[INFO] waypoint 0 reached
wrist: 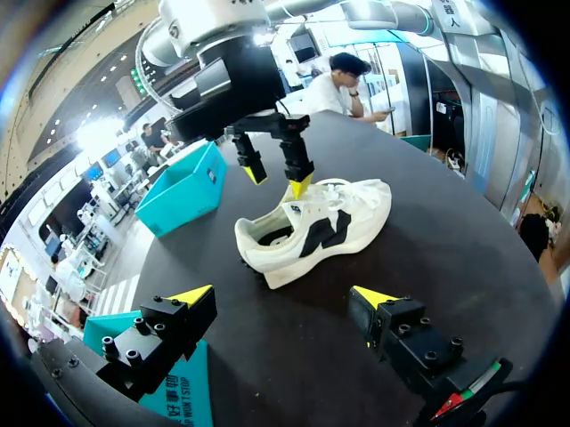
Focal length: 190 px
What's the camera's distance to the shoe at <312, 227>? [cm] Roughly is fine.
26 cm.

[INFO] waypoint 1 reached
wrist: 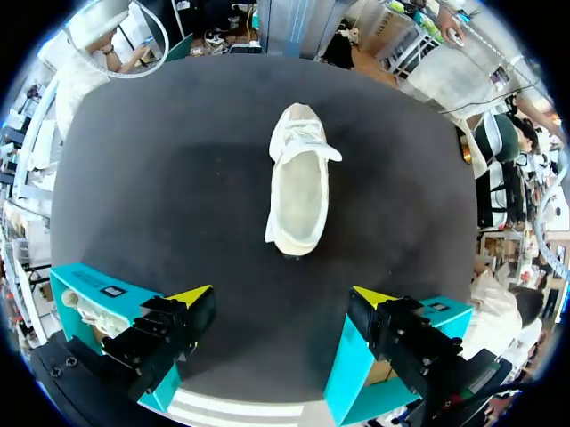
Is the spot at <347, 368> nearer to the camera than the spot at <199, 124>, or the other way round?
The spot at <347, 368>.

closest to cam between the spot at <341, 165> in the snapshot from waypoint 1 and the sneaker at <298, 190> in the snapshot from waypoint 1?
The sneaker at <298, 190> in the snapshot from waypoint 1.

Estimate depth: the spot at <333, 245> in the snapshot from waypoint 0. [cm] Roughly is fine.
28 cm.

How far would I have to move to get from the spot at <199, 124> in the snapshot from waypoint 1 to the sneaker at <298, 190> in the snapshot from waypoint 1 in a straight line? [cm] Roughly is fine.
27 cm.

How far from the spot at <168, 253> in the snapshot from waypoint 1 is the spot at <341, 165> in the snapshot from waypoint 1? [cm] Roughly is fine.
41 cm.

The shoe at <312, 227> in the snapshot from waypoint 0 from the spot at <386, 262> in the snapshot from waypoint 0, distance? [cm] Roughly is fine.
14 cm.

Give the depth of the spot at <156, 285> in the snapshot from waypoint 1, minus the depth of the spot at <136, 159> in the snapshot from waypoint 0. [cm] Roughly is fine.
-412 cm.

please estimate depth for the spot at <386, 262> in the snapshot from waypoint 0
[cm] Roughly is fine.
26 cm.

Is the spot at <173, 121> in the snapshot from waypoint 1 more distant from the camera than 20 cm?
Yes.

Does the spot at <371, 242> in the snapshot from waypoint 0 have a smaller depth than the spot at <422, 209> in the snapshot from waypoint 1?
Yes.

